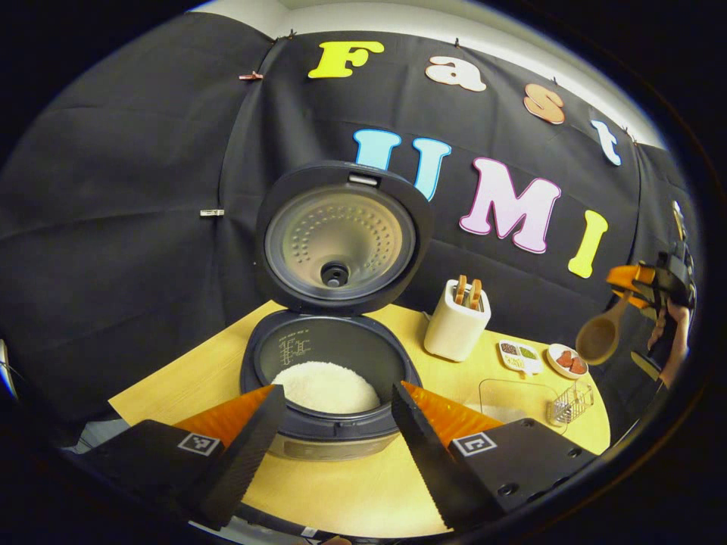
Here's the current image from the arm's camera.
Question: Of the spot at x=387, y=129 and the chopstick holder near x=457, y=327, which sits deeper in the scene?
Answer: The spot at x=387, y=129

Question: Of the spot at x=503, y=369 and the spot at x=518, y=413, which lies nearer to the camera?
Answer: The spot at x=518, y=413

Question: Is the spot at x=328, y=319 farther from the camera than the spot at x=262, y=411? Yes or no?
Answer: Yes

